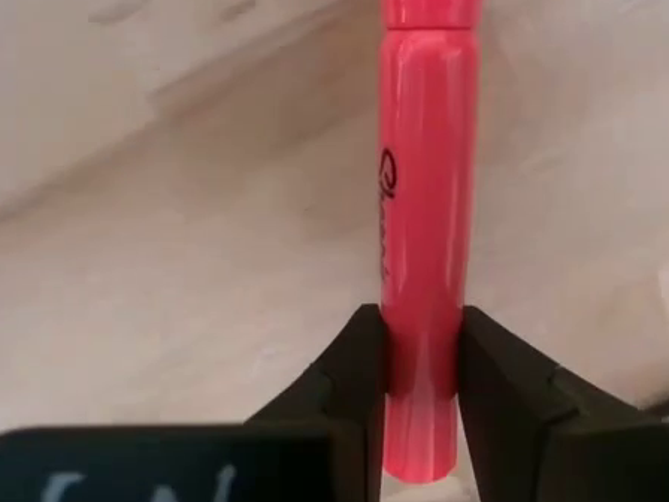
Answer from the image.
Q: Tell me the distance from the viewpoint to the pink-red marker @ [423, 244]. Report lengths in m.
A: About 0.083 metres.
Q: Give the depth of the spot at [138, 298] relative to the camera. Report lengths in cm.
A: It's roughly 13.3 centimetres from the lens.
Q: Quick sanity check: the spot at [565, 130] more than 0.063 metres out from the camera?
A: Yep
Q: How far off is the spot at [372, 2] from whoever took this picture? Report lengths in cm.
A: 9.7 centimetres, roughly.
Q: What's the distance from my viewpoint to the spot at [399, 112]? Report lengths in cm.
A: It's 7.7 centimetres away.
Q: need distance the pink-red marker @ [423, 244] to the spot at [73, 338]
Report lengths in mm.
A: Roughly 107 millimetres in a straight line.
